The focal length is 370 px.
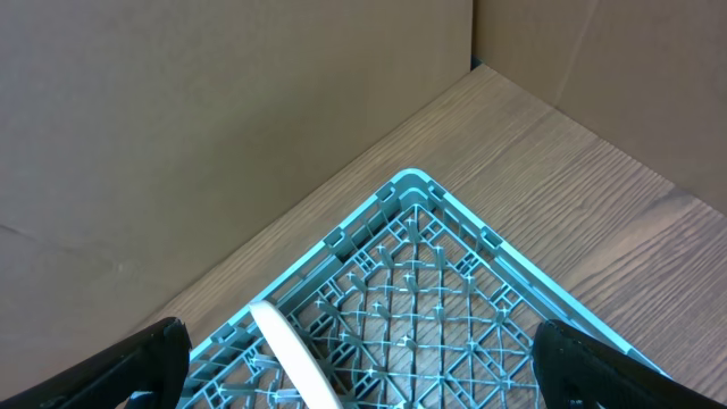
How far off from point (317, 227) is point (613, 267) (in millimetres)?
435

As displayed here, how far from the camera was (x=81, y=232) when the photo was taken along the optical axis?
438 millimetres

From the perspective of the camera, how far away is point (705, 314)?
443 mm

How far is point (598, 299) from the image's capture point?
1.562 feet

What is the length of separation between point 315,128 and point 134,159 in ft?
0.80

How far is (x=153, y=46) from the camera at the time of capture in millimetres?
350

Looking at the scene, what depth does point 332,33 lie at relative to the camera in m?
0.46

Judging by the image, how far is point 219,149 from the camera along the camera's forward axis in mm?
476

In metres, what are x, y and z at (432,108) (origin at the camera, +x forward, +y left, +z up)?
(0.678, -0.133, 0.173)

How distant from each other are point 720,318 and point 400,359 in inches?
15.30

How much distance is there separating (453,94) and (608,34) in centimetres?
26.5

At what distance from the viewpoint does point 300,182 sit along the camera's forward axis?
618mm

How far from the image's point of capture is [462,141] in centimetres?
63.0

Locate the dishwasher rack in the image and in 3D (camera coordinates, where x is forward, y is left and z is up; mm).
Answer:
(432,297), at (526, -103, -135)

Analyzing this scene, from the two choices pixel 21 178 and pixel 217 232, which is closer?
pixel 21 178

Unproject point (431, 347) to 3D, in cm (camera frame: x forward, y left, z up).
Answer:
(49.5, -9.6, -19.5)

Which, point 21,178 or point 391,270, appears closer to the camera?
point 21,178
